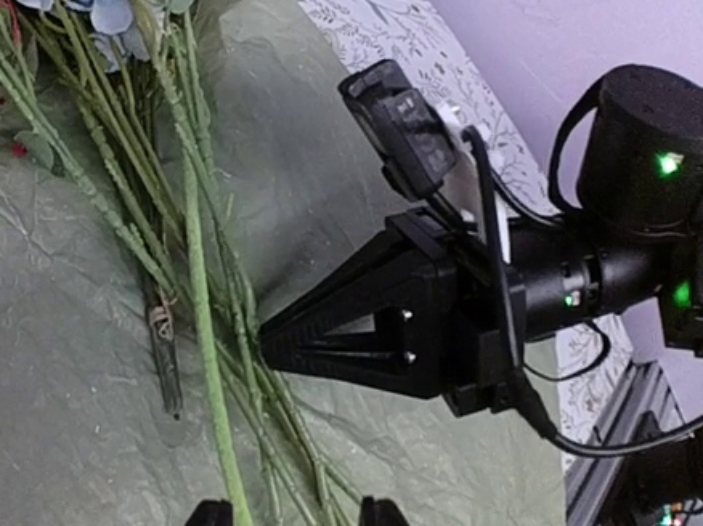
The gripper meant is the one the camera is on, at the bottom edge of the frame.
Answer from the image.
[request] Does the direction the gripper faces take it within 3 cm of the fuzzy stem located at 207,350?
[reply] no
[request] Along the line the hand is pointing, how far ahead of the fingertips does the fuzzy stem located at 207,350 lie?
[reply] 11.2 cm
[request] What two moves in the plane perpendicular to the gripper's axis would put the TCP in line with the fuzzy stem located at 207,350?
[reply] left 3.6 cm, then down 4.2 cm
